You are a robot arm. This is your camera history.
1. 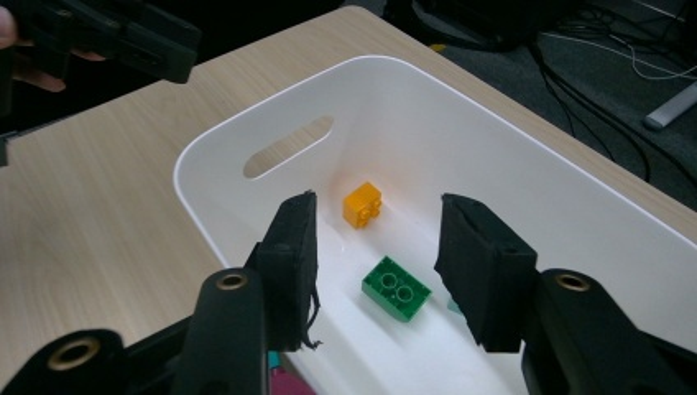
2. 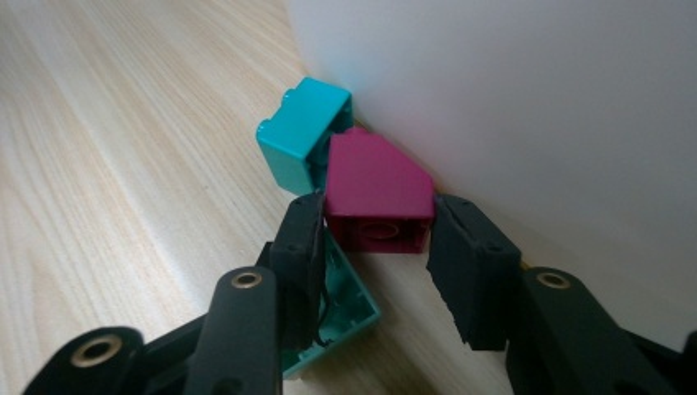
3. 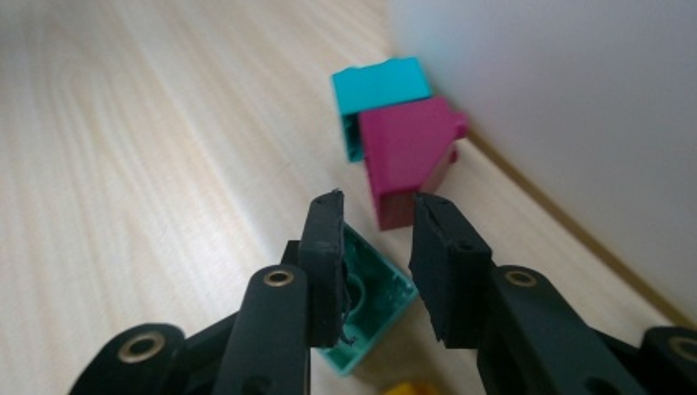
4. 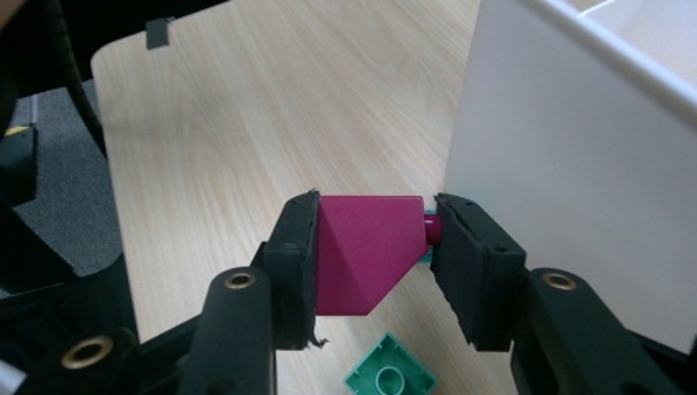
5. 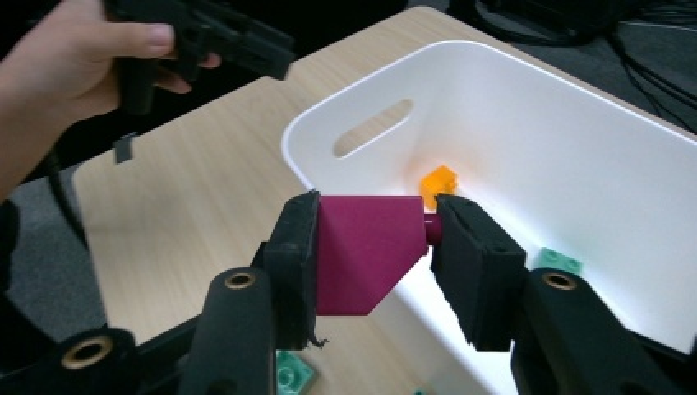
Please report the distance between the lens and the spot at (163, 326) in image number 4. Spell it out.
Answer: Twenty-one centimetres
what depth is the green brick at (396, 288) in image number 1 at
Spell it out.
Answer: Twenty-nine centimetres
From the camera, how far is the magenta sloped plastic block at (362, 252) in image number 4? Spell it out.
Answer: Nine centimetres
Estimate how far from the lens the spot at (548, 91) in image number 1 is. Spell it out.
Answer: One hundred forty-nine centimetres
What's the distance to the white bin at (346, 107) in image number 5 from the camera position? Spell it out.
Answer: Twenty-six centimetres
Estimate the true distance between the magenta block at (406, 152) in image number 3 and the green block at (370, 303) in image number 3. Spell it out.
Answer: Five centimetres
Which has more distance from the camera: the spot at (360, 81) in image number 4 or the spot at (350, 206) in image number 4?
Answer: The spot at (360, 81) in image number 4
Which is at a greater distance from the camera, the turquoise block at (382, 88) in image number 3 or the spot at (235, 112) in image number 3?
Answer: The spot at (235, 112) in image number 3
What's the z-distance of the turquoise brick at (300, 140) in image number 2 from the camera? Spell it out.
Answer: Ten centimetres
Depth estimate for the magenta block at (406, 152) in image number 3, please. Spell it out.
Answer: Ten centimetres
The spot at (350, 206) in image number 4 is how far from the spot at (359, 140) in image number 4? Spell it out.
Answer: Seventeen centimetres
